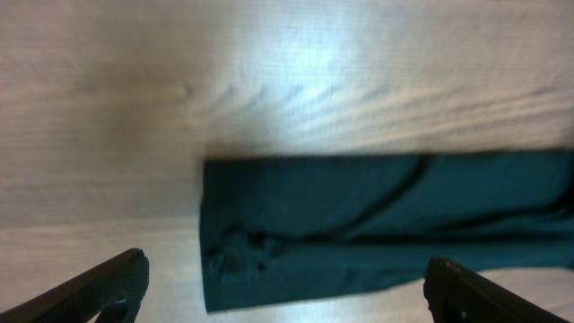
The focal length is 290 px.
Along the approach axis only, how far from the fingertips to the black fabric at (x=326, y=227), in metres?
Approx. 0.163 m
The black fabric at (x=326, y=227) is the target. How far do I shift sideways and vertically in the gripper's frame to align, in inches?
Right 1.5 in and down 4.5 in
